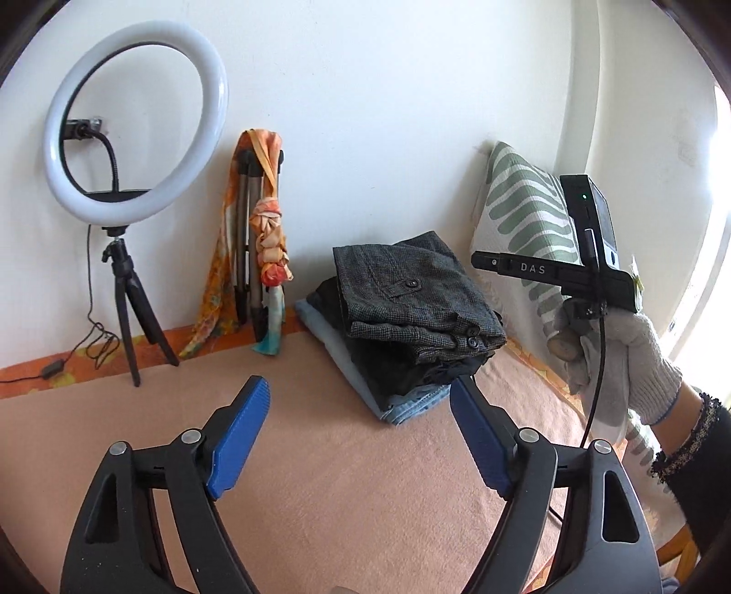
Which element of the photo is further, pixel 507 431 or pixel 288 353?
pixel 288 353

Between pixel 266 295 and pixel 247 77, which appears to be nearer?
pixel 247 77

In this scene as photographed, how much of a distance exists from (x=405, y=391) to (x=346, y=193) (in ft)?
1.107

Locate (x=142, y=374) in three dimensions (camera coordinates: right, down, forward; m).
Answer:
(-0.332, 0.108, 0.322)

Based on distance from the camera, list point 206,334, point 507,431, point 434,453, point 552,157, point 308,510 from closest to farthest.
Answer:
point 507,431, point 308,510, point 434,453, point 206,334, point 552,157

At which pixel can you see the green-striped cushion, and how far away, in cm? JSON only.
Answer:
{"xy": [526, 215], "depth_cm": 55.2}

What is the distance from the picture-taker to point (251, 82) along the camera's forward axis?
264 mm

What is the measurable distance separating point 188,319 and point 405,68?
59.2 centimetres

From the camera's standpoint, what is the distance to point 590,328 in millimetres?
177

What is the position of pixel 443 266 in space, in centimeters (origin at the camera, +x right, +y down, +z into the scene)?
(13.6, -6.1, 43.9)

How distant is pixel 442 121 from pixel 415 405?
53.3 centimetres

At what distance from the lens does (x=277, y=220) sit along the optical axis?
1.153 feet

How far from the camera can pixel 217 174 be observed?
0.332 metres

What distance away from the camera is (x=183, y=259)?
0.380 meters

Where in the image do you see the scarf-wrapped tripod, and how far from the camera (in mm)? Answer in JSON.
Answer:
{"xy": [263, 238], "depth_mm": 350}

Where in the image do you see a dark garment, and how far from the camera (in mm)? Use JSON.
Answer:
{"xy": [398, 370], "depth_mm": 338}

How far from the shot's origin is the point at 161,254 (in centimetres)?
35.1

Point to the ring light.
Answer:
(137, 124)

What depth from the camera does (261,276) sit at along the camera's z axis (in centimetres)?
39.2

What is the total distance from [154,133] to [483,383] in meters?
0.644

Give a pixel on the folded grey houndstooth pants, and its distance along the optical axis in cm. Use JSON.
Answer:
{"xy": [411, 293], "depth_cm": 40.6}

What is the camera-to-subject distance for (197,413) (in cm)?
30.5
